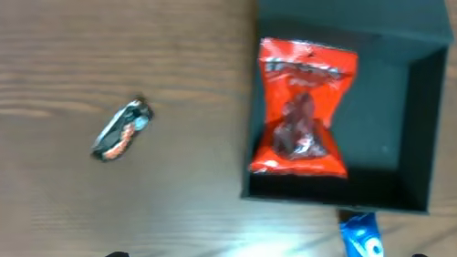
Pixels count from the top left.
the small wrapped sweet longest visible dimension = 3.3 inches.
